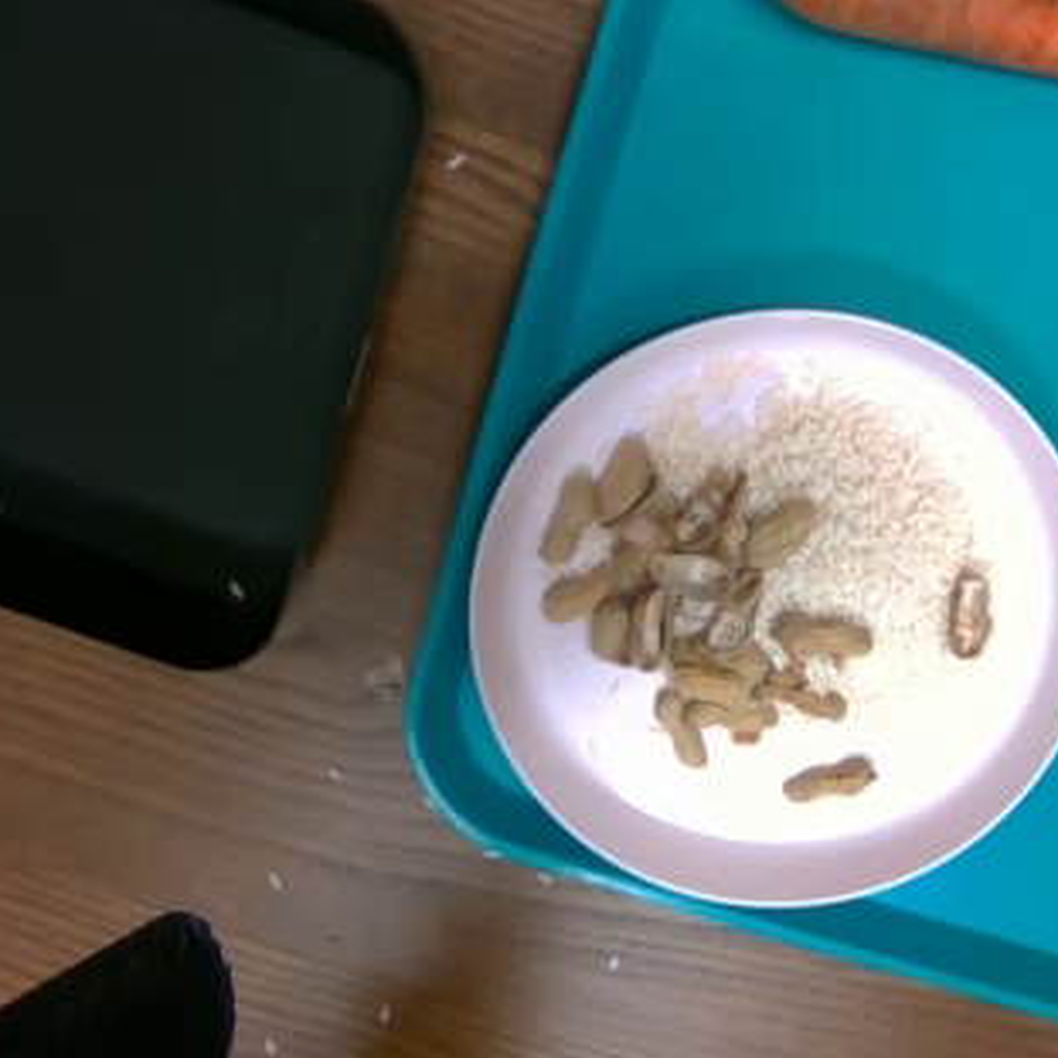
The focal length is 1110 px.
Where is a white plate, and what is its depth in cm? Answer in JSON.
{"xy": [699, 831], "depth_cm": 36.4}
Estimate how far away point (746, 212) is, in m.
0.316
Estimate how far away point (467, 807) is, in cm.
35.7
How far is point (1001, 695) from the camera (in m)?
0.347
